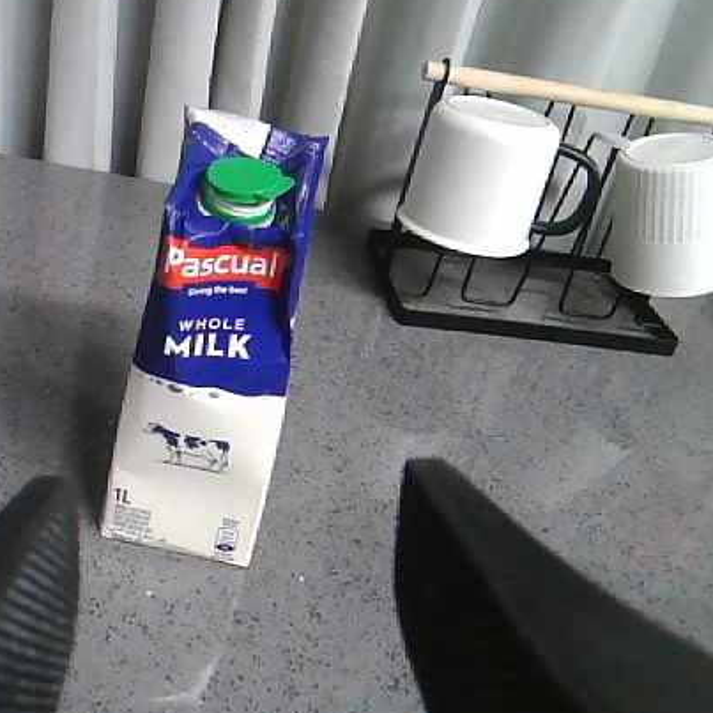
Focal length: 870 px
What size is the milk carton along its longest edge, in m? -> 0.205 meters
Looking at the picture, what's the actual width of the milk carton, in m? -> 0.062 meters
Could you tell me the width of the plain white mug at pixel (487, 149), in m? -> 0.130 meters
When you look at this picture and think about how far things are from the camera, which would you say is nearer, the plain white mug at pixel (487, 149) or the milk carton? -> The milk carton
